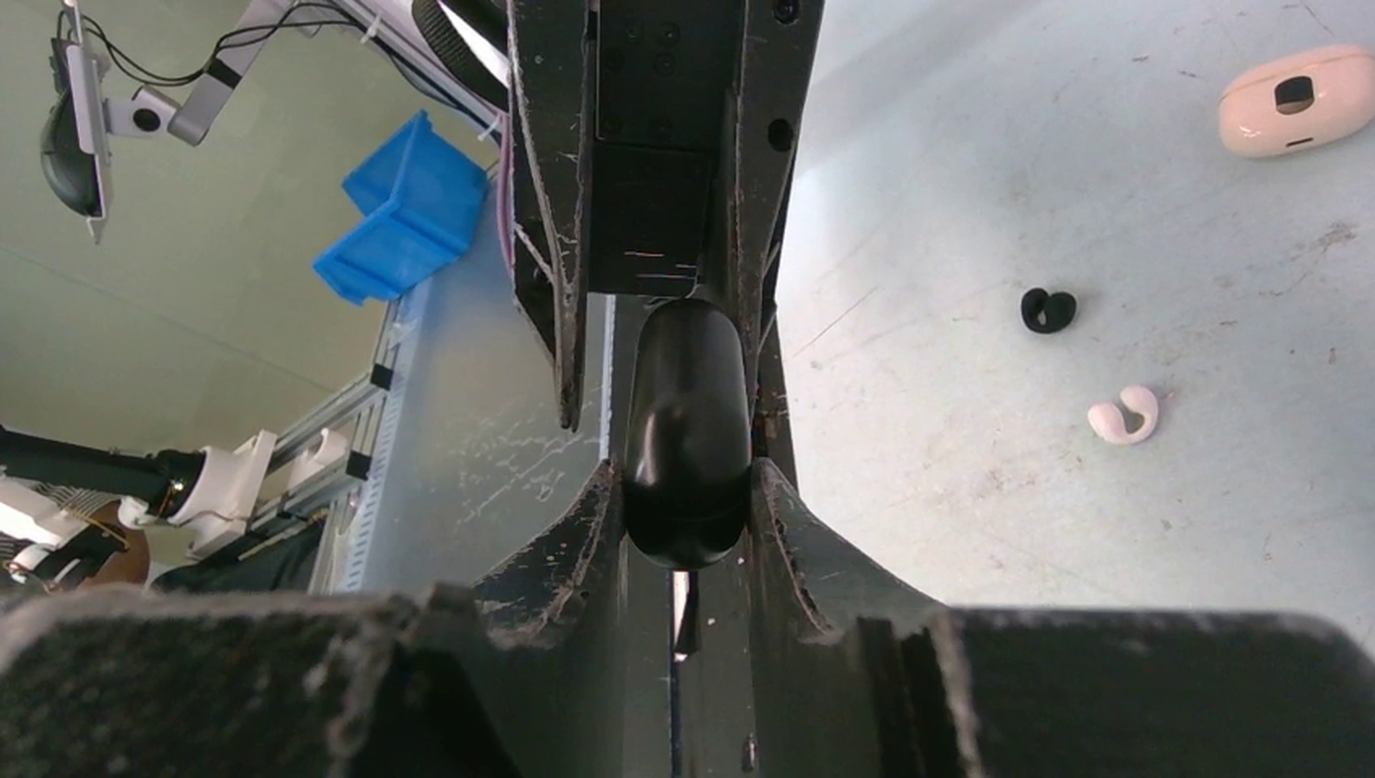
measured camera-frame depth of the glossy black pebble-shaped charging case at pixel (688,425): 13.0 centimetres
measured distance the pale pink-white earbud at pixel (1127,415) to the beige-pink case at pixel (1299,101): 15.2 centimetres
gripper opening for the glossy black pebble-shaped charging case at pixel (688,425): 2.4 centimetres
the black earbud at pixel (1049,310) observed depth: 34.2 centimetres
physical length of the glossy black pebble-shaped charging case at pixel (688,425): 5.4 centimetres
